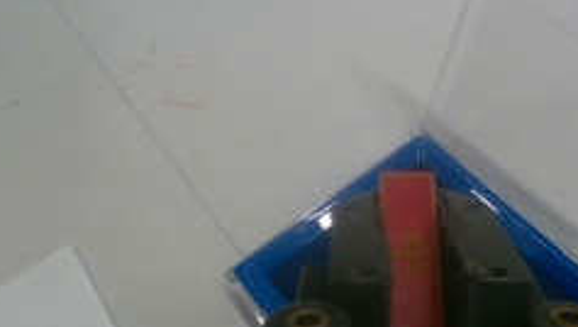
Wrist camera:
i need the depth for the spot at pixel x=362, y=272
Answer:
Approx. 7.8 cm.
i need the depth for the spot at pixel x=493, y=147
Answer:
Approx. 19.8 cm.
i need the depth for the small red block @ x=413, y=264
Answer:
Approx. 9.2 cm.
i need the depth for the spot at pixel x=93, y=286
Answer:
Approx. 19.8 cm.
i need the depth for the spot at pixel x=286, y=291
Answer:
Approx. 16.4 cm.
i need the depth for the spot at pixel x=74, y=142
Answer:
Approx. 24.3 cm.
